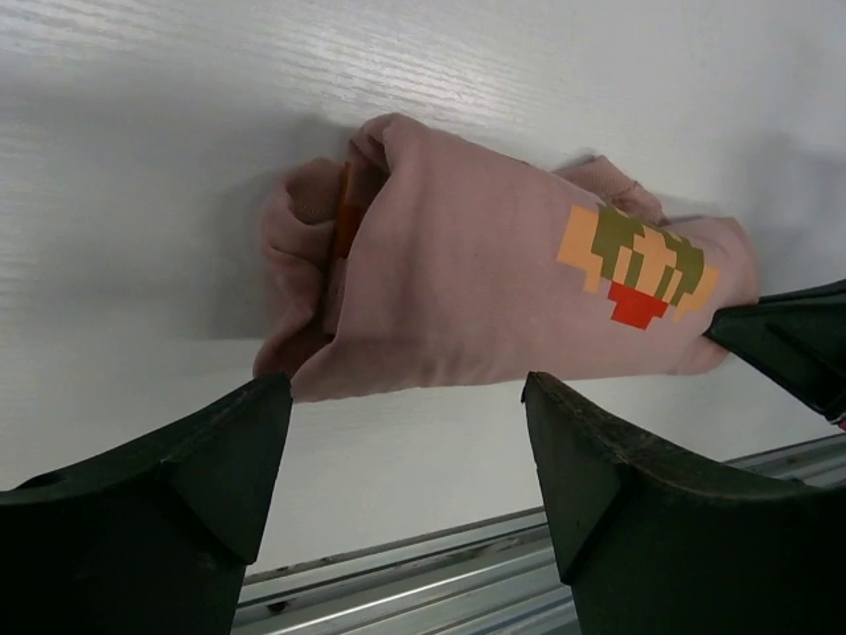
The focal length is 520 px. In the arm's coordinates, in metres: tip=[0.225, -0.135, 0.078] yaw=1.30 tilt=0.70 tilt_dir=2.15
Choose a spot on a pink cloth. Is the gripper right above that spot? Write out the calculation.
Pink cloth: at (492, 270)
Spot straight below the gripper: (382, 358)
Offset right in the picture ~ 0.041 m
Offset up in the picture ~ 0.024 m
Picture right, in the arm's axes = (cos(yaw), sin(yaw)) = (cos(1.30), sin(1.30)) = (0.267, 0.964)
Picture up, in the arm's axes = (-sin(yaw), cos(yaw)) = (-0.964, 0.267)
Move = offset right * picture right + offset up * picture up = 0.041 * (0.267, 0.964) + 0.024 * (-0.964, 0.267) = (-0.012, 0.046) m
New position = tip + move = (0.225, -0.135) + (-0.012, 0.046) = (0.213, -0.089) m
Length of the move = sqrt((-0.012)**2 + 0.046**2) = 0.048 m
Lined up (within 0.02 m)? 0.048 >= 0.02, so no
